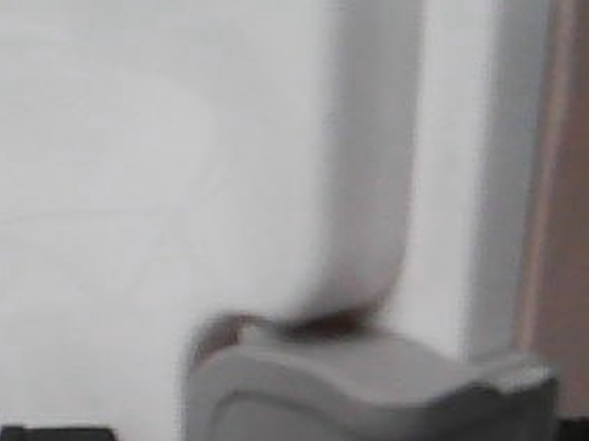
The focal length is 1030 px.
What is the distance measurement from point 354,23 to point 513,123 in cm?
1.8

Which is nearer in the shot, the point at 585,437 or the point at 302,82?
the point at 302,82

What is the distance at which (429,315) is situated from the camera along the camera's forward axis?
92mm

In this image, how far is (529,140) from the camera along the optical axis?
0.286 ft

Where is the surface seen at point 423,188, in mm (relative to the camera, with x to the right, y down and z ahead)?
(11, -3, 90)

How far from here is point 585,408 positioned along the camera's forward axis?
0.108 metres

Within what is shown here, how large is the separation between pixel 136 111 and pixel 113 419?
3.4 cm

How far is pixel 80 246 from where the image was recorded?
4.53 inches

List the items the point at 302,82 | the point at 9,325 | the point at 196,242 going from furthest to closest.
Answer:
1. the point at 9,325
2. the point at 196,242
3. the point at 302,82

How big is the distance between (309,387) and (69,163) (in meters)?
0.043

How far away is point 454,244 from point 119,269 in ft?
0.135

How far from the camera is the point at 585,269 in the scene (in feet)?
0.322

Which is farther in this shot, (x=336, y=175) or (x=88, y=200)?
(x=88, y=200)

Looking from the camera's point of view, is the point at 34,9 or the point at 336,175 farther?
the point at 34,9

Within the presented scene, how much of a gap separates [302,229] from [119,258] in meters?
0.037

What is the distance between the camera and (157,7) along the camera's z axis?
8.4 cm

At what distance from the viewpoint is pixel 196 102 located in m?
0.088

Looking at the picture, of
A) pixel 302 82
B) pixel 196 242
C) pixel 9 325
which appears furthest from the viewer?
pixel 9 325

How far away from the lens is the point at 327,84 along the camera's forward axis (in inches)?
3.05

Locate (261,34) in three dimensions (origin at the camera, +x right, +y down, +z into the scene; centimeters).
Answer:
(-0.3, -1.5, 8.5)

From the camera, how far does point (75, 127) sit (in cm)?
11.1

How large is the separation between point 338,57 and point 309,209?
1.2cm

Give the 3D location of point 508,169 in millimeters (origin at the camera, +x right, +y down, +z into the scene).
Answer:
(18, -4, 88)
